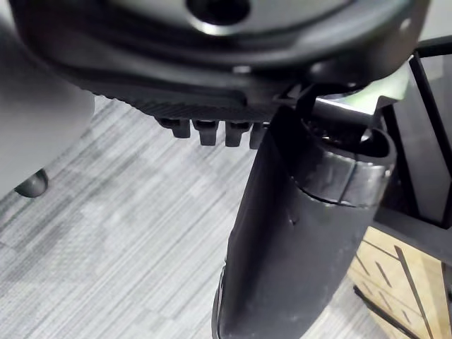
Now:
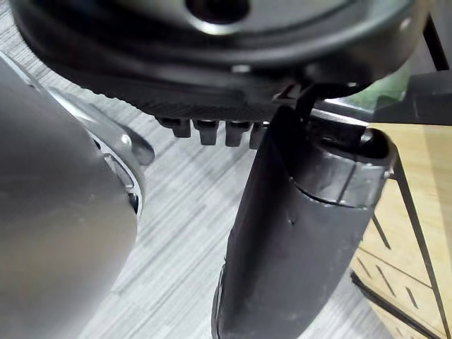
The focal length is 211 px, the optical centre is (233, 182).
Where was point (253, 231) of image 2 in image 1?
on the gripper
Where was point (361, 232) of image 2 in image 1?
on the gripper
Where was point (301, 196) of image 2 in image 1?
on the gripper
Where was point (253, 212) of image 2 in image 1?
on the gripper
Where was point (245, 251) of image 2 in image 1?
on the gripper
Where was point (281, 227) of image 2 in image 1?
on the gripper
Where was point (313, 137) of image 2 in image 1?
on the gripper
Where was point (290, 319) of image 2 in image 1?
on the gripper
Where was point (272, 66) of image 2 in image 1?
on the gripper
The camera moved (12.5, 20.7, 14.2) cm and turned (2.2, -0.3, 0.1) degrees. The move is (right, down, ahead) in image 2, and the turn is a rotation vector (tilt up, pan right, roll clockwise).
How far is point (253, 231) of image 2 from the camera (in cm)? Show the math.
In image 1: it moves with the camera, so can't triangulate
Depth by eye ≈ 6.0 cm
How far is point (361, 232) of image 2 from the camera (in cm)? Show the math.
In image 1: it moves with the camera, so can't triangulate
Depth by eye ≈ 5.2 cm
